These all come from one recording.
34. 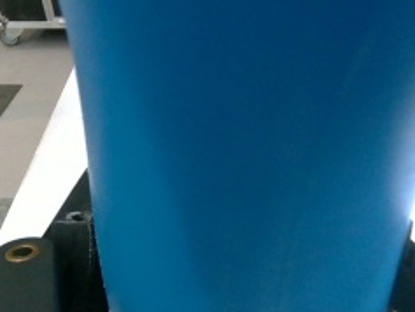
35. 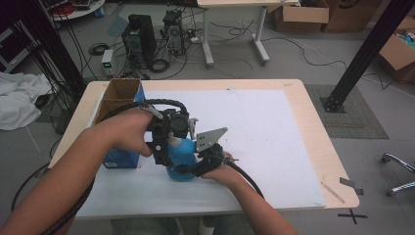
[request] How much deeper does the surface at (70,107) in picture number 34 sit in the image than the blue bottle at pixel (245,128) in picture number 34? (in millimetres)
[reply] The surface at (70,107) in picture number 34 is more remote from the camera than the blue bottle at pixel (245,128) in picture number 34 by 247 millimeters.
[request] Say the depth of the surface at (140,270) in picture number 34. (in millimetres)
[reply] The estimated depth of the surface at (140,270) in picture number 34 from the camera is 60 millimeters.
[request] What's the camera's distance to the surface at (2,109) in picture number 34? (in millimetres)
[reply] The estimated depth of the surface at (2,109) in picture number 34 from the camera is 1560 millimeters.
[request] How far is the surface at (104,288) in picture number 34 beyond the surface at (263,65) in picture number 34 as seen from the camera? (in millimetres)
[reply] The surface at (104,288) in picture number 34 sits deeper in the scene than the surface at (263,65) in picture number 34, by 33 millimeters.
